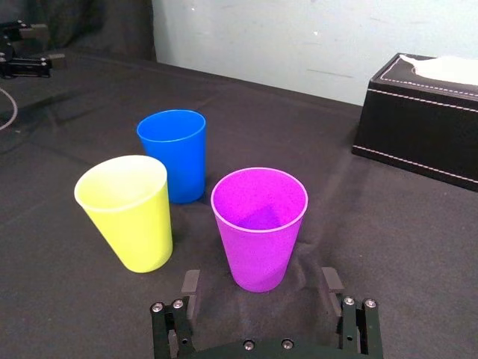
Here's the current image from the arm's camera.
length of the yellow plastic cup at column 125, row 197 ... 93 mm
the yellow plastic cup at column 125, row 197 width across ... 56 mm
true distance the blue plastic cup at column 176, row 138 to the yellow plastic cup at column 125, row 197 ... 94 mm
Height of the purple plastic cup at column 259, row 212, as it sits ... 83 mm
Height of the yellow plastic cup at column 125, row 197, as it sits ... 82 mm
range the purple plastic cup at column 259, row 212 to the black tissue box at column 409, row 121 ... 205 mm
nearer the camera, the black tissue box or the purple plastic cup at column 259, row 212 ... the purple plastic cup
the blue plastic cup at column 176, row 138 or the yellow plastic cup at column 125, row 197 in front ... the yellow plastic cup
